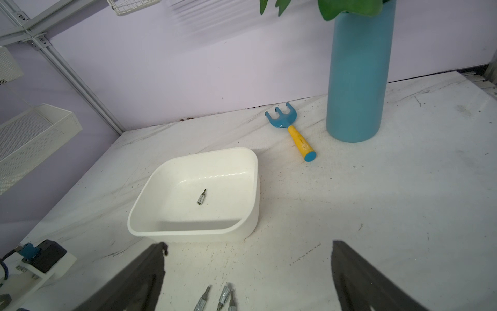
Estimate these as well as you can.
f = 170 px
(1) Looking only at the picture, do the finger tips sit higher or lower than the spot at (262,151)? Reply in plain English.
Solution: In the picture, the finger tips appear lower than the spot at (262,151).
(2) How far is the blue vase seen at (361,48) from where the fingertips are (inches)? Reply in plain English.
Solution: Straight-line range from the fingertips to the blue vase seen at (361,48): 11.7 inches.
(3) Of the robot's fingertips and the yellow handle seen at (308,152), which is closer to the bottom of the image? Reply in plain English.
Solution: The robot's fingertips are closer to the bottom edge than the yellow handle seen at (308,152).
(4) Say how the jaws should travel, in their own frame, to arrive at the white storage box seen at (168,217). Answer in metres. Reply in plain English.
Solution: Using the gripper's own axes, the move from the fingertips to the white storage box seen at (168,217) is 0.168 metres left, 0.196 metres down and 0.212 metres forward.
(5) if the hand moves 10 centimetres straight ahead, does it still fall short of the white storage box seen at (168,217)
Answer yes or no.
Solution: Yes
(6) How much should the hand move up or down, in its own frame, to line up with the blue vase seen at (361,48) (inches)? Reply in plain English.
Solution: The TCP, moving up or down in the end effector's frame to center on the blue vase seen at (361,48), needs to go 4.0 inches up.
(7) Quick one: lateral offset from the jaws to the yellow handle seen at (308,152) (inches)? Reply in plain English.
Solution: The TCP must translate sideways to align with the yellow handle seen at (308,152), by 4.8 inches right.
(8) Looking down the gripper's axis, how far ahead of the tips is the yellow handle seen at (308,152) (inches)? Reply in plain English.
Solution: Looking down the gripper's axis, the fingertips are behind the yellow handle seen at (308,152) by 9.7 inches.
